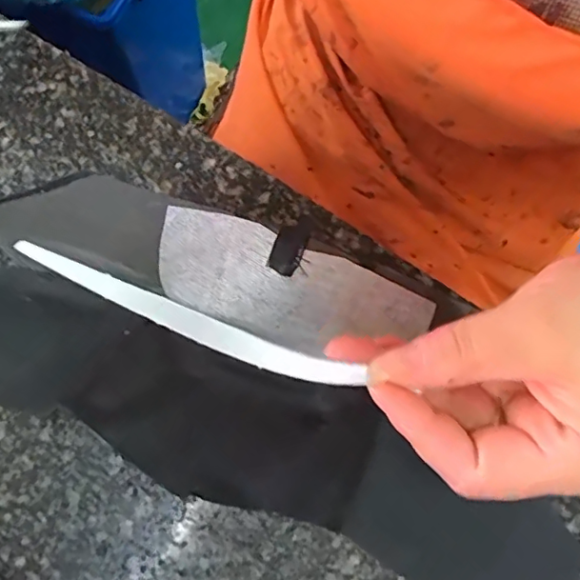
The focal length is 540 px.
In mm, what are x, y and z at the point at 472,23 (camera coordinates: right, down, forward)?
(75, -110, 216)

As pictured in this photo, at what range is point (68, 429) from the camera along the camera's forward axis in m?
0.271

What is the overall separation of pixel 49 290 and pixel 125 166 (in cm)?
8.3

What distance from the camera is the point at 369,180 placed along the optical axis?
39.2cm

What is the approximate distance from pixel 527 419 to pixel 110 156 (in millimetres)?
248

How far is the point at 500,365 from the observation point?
0.184 meters

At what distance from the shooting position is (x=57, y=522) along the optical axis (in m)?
0.262

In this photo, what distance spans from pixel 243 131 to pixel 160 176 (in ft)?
0.501

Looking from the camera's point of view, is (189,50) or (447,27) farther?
(189,50)

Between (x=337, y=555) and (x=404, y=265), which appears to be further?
(x=404, y=265)

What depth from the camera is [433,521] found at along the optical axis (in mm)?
267

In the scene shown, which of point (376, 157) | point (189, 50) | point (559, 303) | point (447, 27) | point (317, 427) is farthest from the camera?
point (189, 50)

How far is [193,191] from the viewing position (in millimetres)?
302

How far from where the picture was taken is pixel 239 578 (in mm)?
260

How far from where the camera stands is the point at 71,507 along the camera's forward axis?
264 mm

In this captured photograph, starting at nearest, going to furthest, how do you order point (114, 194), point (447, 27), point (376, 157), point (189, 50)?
point (447, 27)
point (114, 194)
point (376, 157)
point (189, 50)

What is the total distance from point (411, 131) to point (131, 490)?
27.9cm

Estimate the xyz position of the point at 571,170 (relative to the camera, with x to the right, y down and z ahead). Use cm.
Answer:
(19.3, -8.4, 37.3)

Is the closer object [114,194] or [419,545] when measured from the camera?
[419,545]

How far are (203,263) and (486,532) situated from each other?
187 mm

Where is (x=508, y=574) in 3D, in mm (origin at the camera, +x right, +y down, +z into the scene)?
(100, 130, 266)

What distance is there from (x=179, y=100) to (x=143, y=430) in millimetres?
981

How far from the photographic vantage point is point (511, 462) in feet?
0.579
